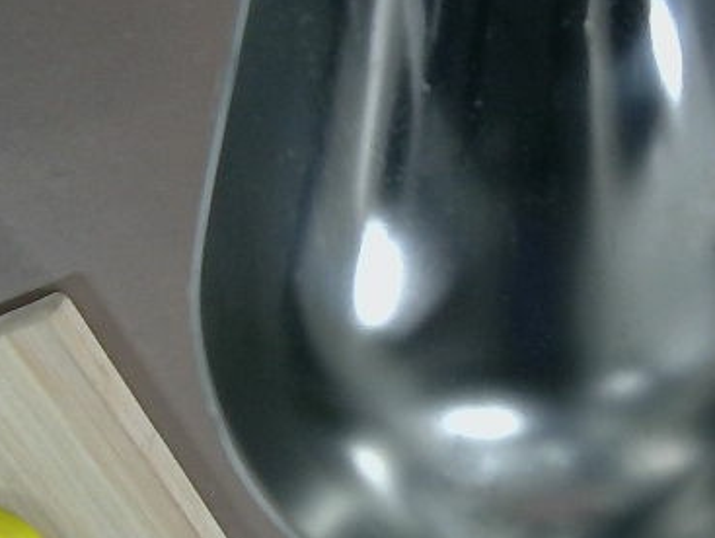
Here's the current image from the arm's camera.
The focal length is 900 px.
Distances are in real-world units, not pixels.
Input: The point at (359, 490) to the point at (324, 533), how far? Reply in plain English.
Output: I get 0.8 cm.
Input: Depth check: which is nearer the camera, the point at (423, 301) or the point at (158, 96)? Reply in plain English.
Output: the point at (423, 301)
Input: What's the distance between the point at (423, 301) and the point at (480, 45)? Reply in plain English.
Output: Just about 4.3 cm.
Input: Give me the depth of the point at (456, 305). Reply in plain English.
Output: About 13.3 cm from the camera.
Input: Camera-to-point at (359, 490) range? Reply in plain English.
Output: Roughly 12.8 cm from the viewpoint.
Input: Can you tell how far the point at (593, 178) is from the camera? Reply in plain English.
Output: Estimated at 13.9 cm.
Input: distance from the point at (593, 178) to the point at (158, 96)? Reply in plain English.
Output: Estimated: 20.9 cm.
